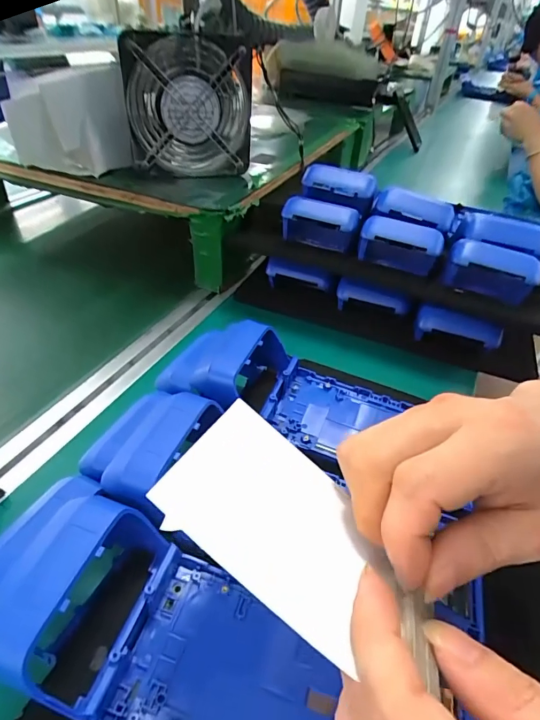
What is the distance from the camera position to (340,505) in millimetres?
190

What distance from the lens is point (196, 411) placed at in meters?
0.272

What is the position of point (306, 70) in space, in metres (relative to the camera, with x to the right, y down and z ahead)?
(0.088, -0.704, 1.024)

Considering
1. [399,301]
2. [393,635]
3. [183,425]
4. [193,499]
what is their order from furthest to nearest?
[399,301] > [183,425] > [193,499] > [393,635]

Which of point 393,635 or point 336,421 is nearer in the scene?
point 393,635

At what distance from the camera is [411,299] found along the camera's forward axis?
439 mm

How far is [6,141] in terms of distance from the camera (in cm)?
51.3

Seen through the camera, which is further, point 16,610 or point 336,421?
point 336,421

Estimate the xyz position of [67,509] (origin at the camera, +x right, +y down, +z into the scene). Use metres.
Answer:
(-0.107, 0.079, 0.222)

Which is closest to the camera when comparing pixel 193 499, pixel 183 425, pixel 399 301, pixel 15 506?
pixel 193 499

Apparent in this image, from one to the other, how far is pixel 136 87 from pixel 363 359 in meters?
0.397

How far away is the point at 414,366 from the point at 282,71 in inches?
41.15

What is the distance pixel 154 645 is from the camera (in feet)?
0.678

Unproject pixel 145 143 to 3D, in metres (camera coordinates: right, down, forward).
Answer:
(-0.152, -0.264, 0.512)

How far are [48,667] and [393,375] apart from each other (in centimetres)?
37.0

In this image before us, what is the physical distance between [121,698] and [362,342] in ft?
1.240

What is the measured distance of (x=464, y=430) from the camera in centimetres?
16.4

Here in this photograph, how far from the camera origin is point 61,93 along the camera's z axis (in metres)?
0.459

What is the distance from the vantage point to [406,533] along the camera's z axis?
0.150 m

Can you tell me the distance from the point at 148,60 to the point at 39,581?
50.2 cm

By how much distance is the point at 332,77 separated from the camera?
101.3 centimetres

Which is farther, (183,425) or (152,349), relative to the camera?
(152,349)

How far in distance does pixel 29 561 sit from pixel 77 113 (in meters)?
0.480
